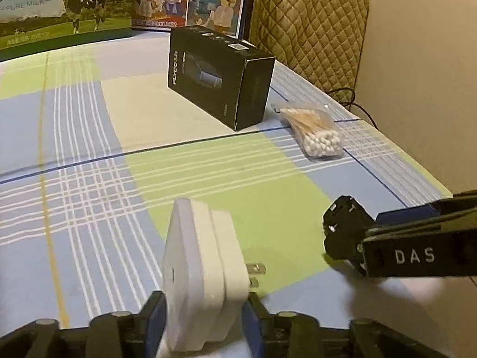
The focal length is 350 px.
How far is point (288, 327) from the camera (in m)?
0.101
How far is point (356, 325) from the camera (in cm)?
8.9
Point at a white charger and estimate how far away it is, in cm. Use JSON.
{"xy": [205, 273], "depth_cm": 13.3}
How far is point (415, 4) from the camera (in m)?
0.636
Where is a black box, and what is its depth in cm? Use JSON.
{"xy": [216, 70], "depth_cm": 33.1}
